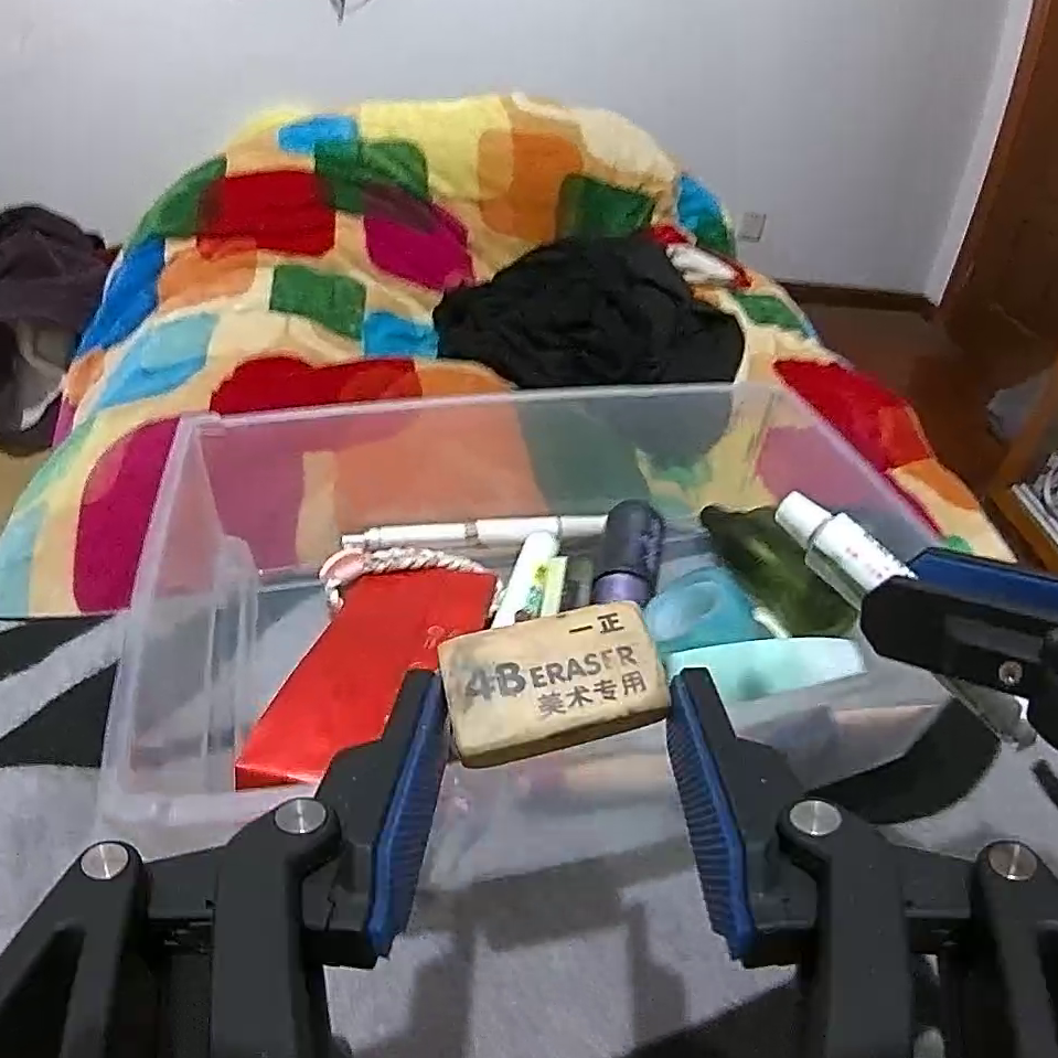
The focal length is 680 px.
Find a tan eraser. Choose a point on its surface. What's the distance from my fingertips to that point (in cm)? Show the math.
Where the fingertips would meet: pixel (560, 694), depth ≈ 13.1 cm
Tan eraser: pixel (553, 681), depth ≈ 11.7 cm
Ahead = object depth − fingertip depth = 11.7 − 13.1 = -1.4 cm
Right of the fingertips ≈ -0.1 cm
Down from the fingertips ≈ -0.6 cm
Distance = √(ahead² + right² + down²) = √((-1.4)² + (-0.1)² + (-0.6)²) = 1.5 cm
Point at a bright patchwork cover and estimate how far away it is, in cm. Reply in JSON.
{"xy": [363, 248], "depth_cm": 67.1}
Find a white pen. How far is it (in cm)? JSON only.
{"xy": [473, 532], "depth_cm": 27.8}
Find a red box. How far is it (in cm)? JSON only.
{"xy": [363, 679], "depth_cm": 20.3}
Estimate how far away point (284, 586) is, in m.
0.263
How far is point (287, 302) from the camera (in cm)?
58.5
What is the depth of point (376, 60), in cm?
126.8
